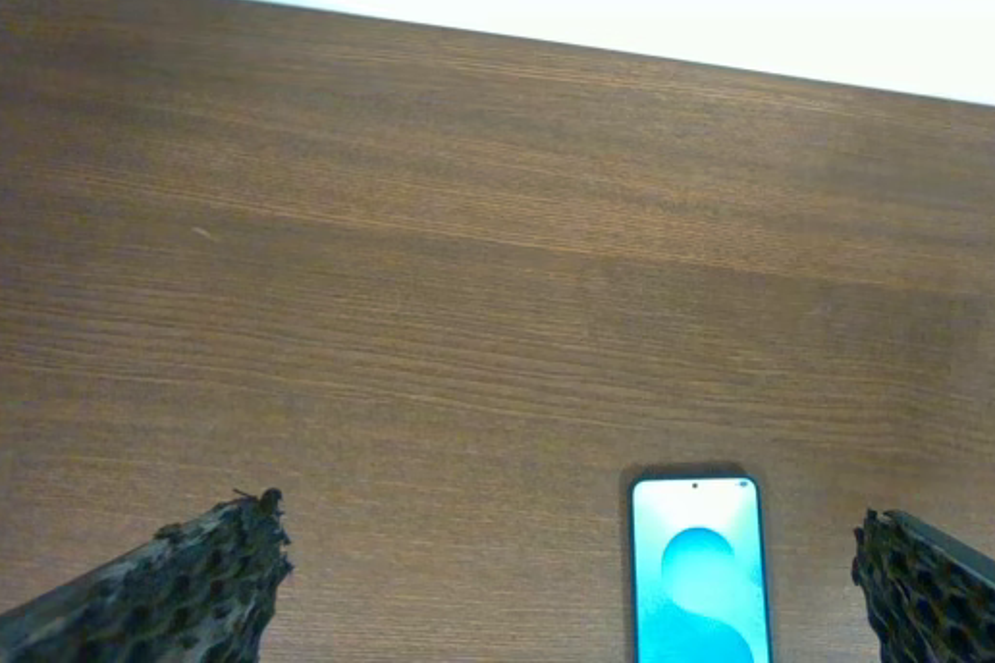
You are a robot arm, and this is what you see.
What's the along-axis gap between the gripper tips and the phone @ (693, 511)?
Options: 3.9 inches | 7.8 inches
7.8 inches
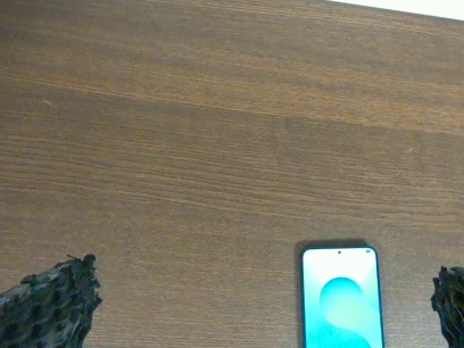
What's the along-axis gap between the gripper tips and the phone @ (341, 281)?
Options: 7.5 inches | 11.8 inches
7.5 inches
